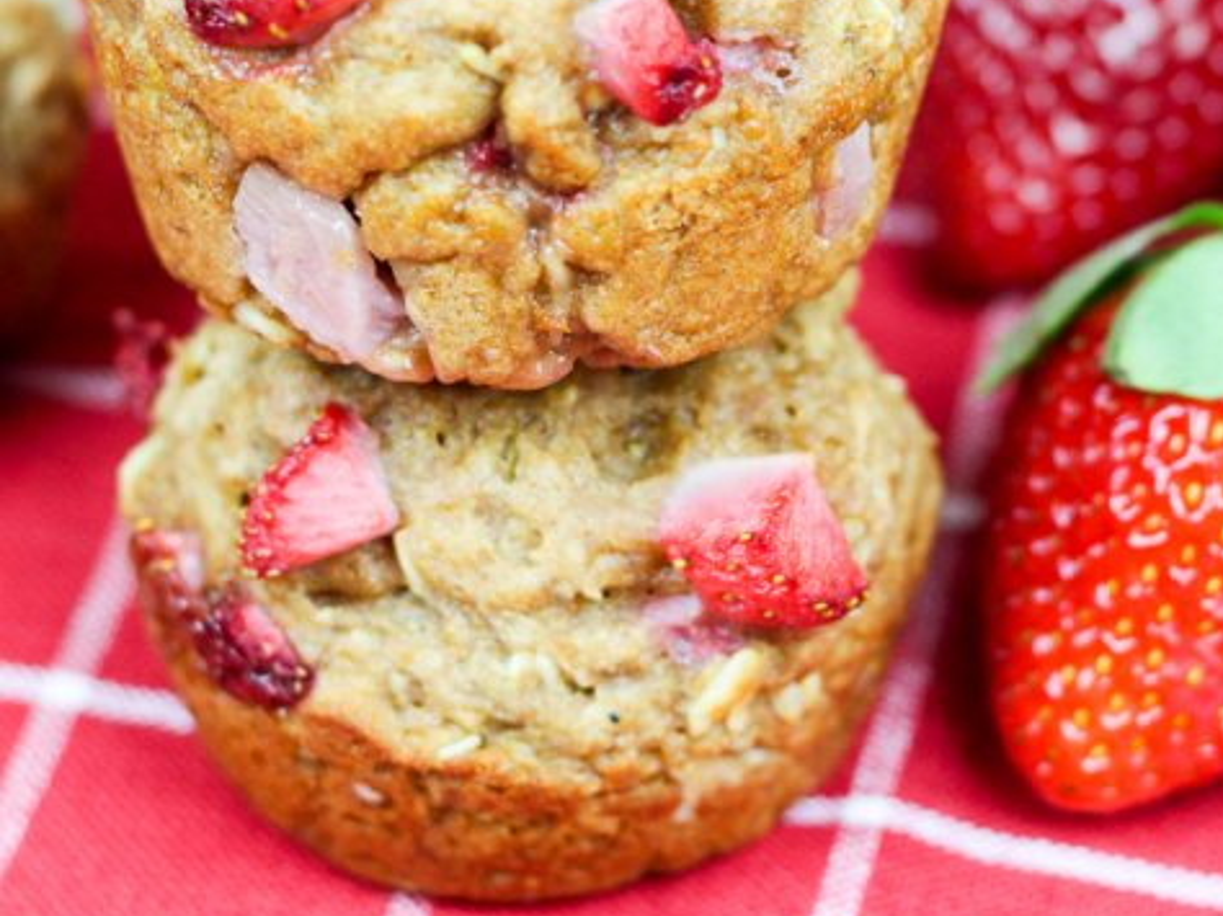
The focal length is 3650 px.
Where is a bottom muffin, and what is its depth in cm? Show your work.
Location: (532, 599)
Edge pixels: (153, 615), (919, 576)
Size in pixels = √((919 − 153)² + (615 − 576)²) = 767 px
Real size ≈ 5.6 cm
Distance from the camera = focal length × real size ÷ size in pixels = 3650 × 5.6 ÷ 767 = 26.6 cm
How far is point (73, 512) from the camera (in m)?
0.314
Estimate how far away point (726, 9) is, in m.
0.243
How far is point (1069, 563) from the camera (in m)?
0.288
